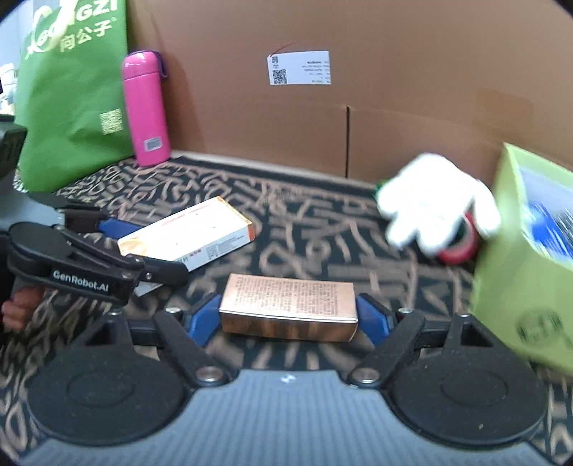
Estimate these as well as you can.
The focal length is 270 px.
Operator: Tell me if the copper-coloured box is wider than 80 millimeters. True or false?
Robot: False.
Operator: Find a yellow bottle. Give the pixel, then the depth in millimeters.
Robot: No yellow bottle visible.
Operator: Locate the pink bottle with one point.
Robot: <144, 108>
